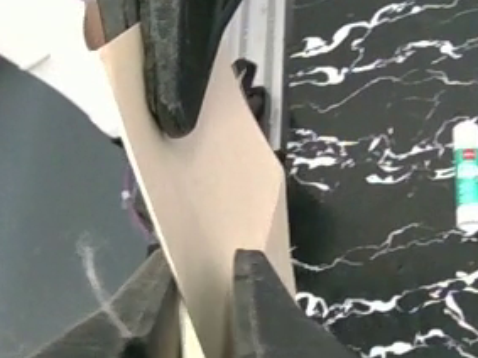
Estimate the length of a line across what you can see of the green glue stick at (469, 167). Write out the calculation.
Physical size ~ 8.6 cm
Endpoints: (467, 120), (472, 233)
Size in pixels = sqrt((472 - 467)**2 + (233 - 120)**2) = 113 px
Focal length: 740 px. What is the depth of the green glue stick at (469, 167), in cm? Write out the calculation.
Distance = focal length * physical size / size in pixels = 740 * 8.6 / 113 = 56.3 cm
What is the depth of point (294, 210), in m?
0.602
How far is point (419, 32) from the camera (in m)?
0.631
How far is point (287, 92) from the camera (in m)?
0.669
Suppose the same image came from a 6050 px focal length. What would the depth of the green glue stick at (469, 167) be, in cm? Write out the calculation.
Distance = focal length * physical size / size in pixels = 6050 * 8.6 / 113 = 460.4 cm
